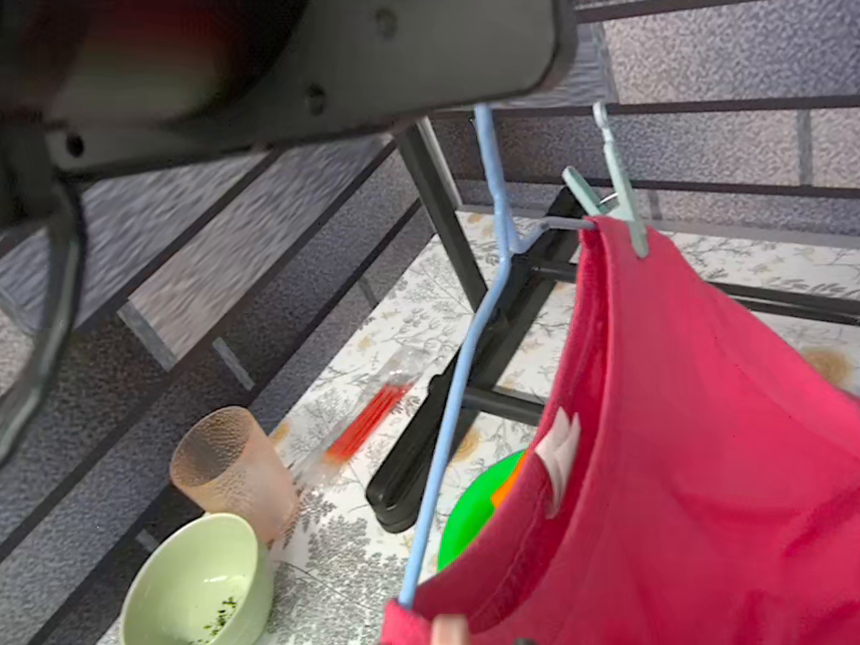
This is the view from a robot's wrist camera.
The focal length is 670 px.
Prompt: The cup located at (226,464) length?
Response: 4.5 inches.

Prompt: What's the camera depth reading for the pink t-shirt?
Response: 12.5 inches.

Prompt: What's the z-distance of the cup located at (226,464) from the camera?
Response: 23.2 inches.

